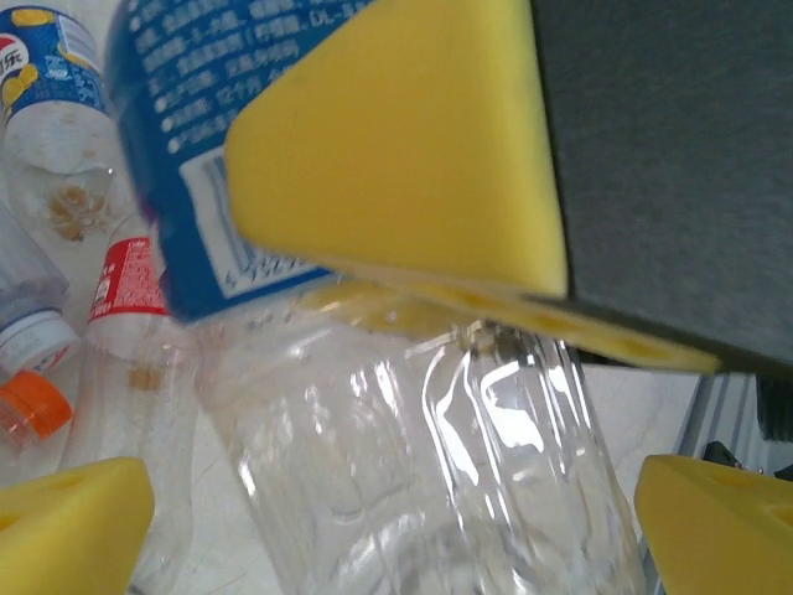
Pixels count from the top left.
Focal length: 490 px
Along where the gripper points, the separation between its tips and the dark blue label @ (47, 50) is 24.3 cm.
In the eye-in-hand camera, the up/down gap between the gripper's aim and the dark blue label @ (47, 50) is 7.9 cm up.
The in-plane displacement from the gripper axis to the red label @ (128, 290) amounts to 12.7 cm left and 2.7 cm down.
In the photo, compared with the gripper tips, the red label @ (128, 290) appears higher.
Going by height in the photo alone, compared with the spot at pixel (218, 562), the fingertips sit higher.
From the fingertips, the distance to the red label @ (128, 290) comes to 19.4 cm.
